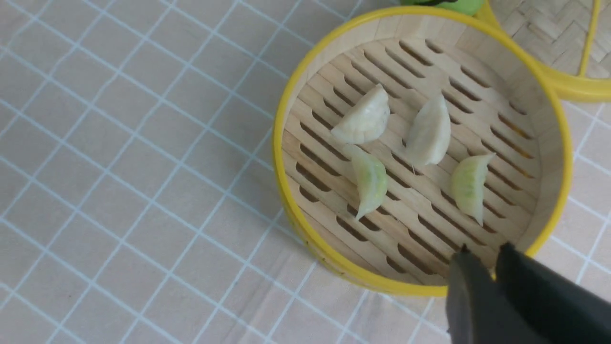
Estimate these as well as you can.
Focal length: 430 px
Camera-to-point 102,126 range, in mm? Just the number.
381
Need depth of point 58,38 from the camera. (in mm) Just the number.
398
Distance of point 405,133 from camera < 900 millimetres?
Yep
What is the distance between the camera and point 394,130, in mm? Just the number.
355
